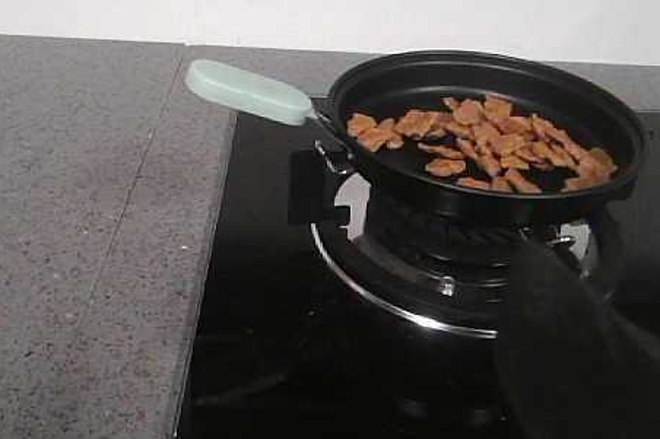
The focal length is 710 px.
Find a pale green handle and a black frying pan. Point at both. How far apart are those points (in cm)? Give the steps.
Pale green handle: pixel (259, 95), depth ≈ 34.8 cm
Black frying pan: pixel (389, 85), depth ≈ 45.0 cm
Offset in the image plane ≈ 8.2 cm
Depth offset = 45.0 − 34.8 = 10.2 cm
Distance = √(offset in the image plane² + depth offset²) = √(8.2² + 10.2²) = 13.1 cm
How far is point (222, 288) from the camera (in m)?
0.395
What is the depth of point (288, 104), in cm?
35.4
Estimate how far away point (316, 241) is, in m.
0.421
